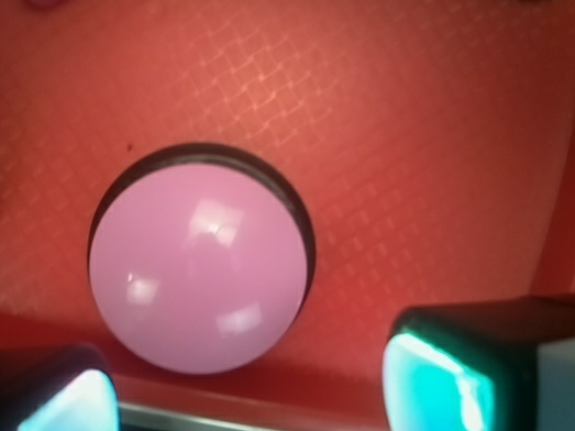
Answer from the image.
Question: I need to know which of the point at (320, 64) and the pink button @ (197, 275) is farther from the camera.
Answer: The point at (320, 64)

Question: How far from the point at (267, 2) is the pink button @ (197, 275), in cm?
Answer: 10.9 centimeters

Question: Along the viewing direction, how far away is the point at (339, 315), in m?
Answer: 0.159 meters

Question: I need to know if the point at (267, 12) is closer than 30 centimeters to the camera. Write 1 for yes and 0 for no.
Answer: 1

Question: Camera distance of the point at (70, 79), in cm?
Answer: 13.3 centimeters

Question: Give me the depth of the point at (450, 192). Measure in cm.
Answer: 16.3 centimeters

